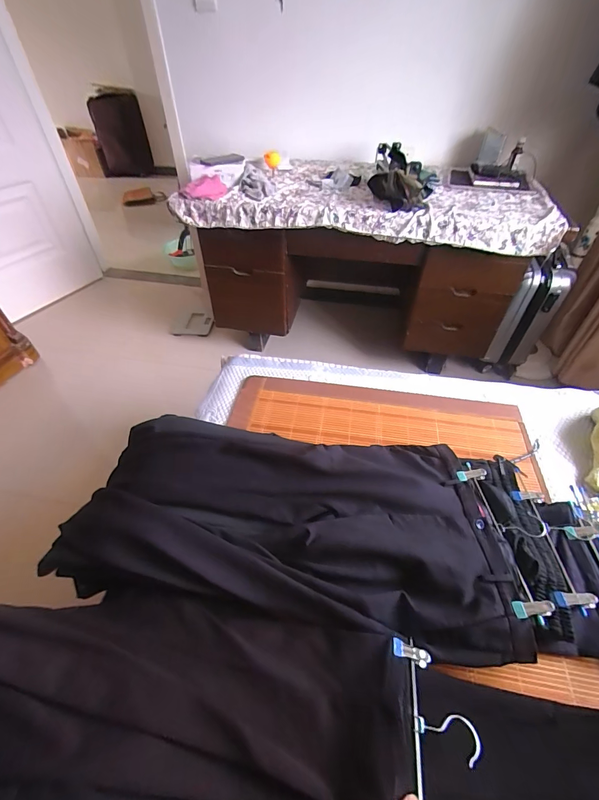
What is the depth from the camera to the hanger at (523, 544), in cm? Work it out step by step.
Opposite edges: (485, 459), (558, 634)
Physical size parallel to the image plane ≈ 34.3 cm
Size in pixels = √((558 - 485)² + (634 - 459)²) = 190 px
Focal length ≈ 340 px
Depth = focal length × physical size / size in pixels = 340 × 34.3 / 190 = 61.4 cm
